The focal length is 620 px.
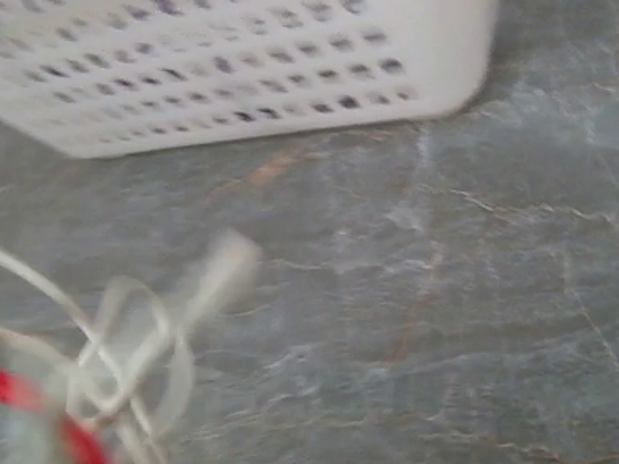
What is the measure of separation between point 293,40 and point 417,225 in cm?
6.6

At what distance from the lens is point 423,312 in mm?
171

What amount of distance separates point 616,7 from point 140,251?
194 millimetres

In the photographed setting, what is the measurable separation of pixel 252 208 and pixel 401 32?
0.09 m

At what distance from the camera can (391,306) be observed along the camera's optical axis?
177mm

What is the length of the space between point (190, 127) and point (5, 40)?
67 mm

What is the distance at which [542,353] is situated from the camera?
0.490 ft

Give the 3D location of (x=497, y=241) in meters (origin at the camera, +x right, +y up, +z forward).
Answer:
(0.054, -0.003, 0.175)

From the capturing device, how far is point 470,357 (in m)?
0.16

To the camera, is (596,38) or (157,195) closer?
(596,38)

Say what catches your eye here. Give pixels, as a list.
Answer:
- white cables (125, 353)

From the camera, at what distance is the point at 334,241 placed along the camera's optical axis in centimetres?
20.2

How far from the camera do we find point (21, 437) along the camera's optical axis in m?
0.21

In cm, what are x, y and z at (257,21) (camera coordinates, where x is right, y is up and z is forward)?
(-1.4, 5.8, 17.5)

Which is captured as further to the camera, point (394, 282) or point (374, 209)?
point (374, 209)

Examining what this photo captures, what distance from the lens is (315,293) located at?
0.629 ft

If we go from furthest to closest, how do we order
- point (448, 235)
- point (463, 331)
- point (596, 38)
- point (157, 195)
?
point (157, 195) → point (596, 38) → point (448, 235) → point (463, 331)

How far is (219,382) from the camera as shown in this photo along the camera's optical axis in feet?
0.61
